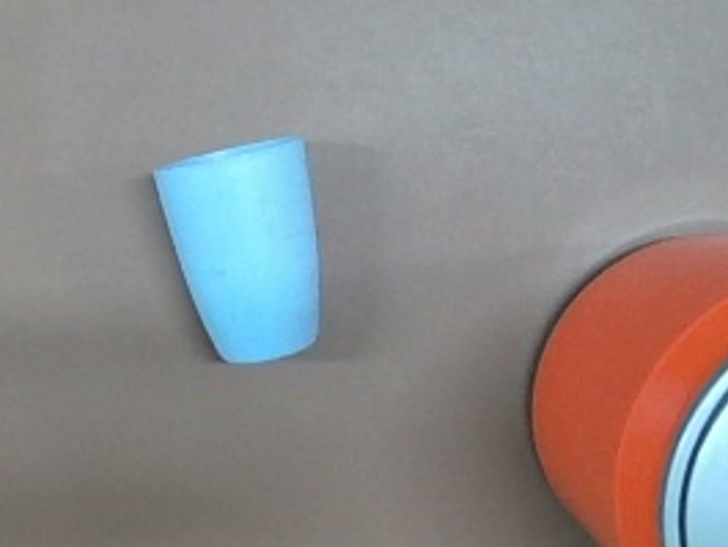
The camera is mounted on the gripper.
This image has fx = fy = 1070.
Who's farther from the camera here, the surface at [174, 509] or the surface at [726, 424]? the surface at [174, 509]
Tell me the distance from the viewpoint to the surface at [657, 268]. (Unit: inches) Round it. about 21 inches
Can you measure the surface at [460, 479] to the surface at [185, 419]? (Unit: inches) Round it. about 6 inches
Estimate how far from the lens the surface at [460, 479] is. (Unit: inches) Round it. about 24 inches
